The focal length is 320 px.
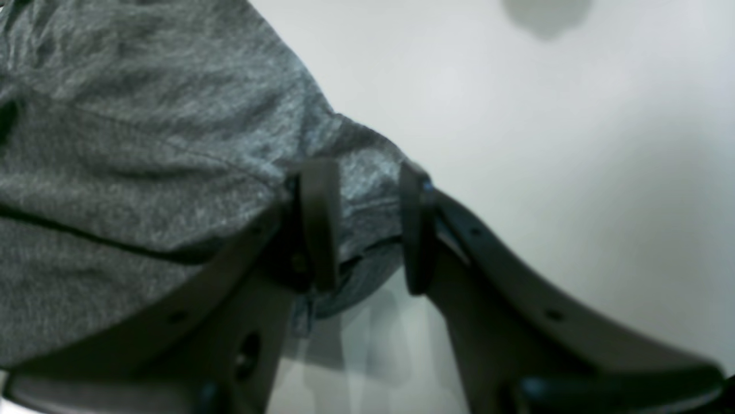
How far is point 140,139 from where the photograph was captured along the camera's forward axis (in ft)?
0.454

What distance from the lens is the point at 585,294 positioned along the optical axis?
0.191 m

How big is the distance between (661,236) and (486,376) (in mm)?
210

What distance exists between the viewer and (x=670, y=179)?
208 mm

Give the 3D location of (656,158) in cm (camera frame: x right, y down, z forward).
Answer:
(19.3, -3.3, 20.9)

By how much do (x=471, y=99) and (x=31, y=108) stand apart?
0.785 feet

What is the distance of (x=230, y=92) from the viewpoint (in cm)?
14.9

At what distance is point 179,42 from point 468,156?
0.572 feet

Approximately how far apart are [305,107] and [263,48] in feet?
0.166

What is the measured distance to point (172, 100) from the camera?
0.472 feet

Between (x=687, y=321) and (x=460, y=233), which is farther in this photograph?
(x=687, y=321)

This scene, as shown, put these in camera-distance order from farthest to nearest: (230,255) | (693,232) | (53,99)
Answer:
(693,232) > (53,99) > (230,255)

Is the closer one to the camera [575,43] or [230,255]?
[230,255]

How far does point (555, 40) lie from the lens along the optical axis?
0.716 ft

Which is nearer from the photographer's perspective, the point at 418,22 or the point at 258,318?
the point at 258,318

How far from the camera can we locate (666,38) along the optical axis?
0.740ft

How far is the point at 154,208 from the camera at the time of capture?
0.138 m

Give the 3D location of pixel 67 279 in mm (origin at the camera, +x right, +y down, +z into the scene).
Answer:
(-138, 33, 142)

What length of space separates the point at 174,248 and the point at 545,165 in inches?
8.41

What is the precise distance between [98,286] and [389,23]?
220mm

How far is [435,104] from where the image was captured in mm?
204

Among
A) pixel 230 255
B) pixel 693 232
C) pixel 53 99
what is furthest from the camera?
pixel 693 232

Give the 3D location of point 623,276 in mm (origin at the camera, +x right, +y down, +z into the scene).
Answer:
(159, 43, 195)
